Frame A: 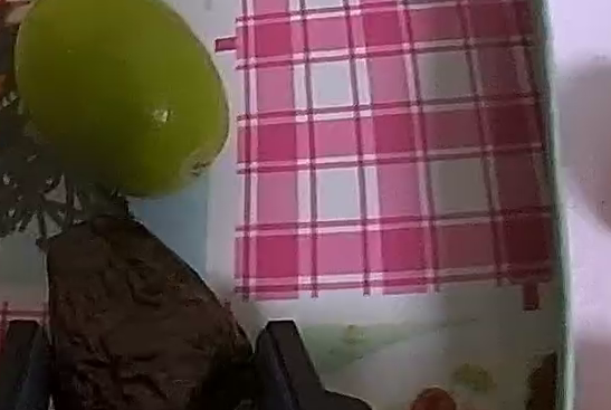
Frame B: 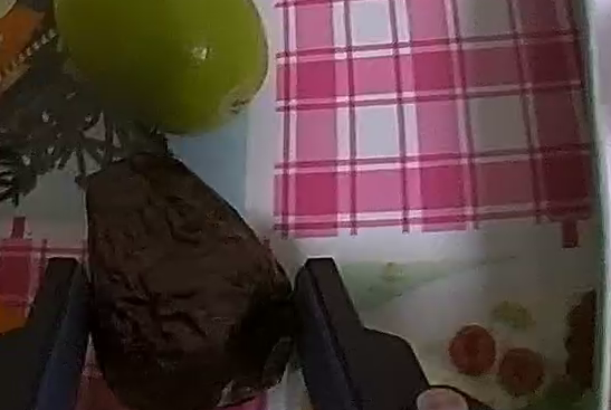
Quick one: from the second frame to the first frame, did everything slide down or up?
down
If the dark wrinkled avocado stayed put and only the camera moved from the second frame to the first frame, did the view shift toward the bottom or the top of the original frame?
the top
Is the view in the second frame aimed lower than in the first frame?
yes
